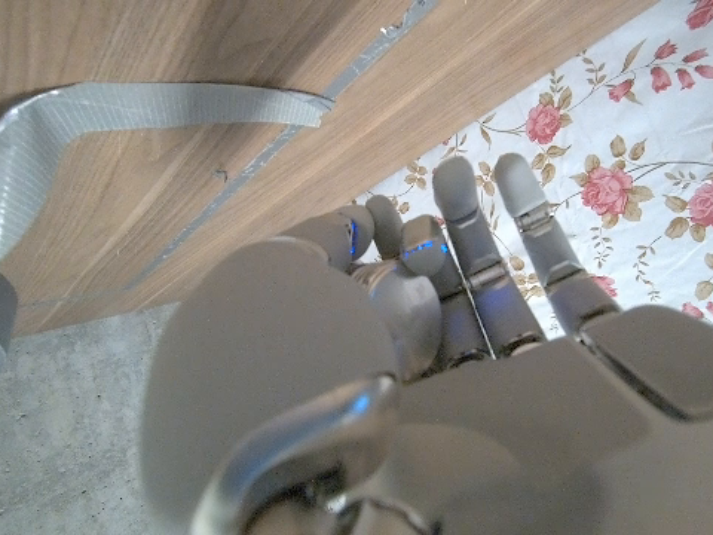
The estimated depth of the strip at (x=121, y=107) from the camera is 10.2in.
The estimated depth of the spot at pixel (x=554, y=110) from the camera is 16.0in.
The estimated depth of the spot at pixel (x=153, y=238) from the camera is 19.8in.
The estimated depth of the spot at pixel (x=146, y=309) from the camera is 35.1in.
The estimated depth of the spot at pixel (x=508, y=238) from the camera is 17.9in.
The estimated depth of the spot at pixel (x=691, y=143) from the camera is 12.7in.
